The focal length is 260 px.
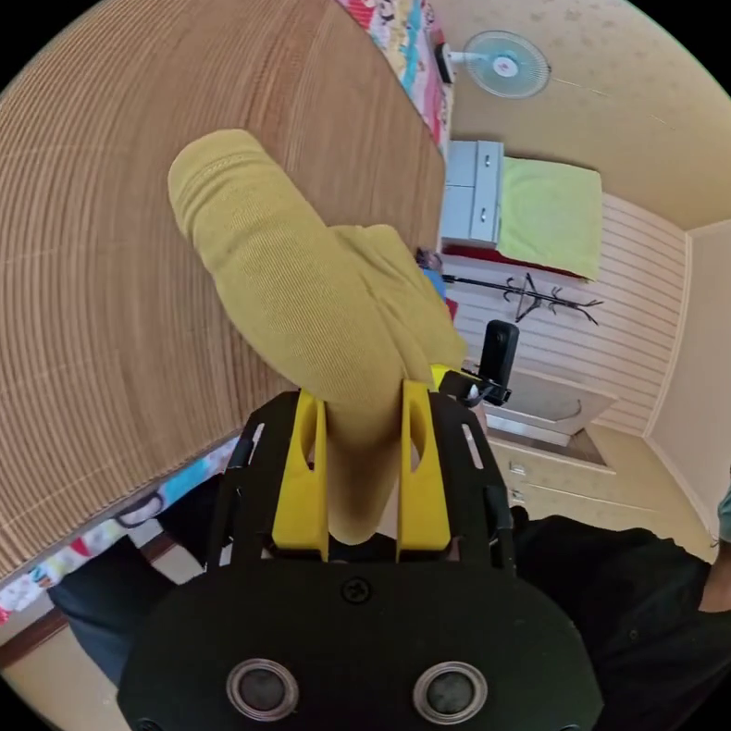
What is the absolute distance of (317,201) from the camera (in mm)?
329

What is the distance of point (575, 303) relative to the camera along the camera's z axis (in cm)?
176.9

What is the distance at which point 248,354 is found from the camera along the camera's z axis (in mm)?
287

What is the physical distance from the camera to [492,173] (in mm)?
1526

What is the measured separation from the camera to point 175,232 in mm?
175
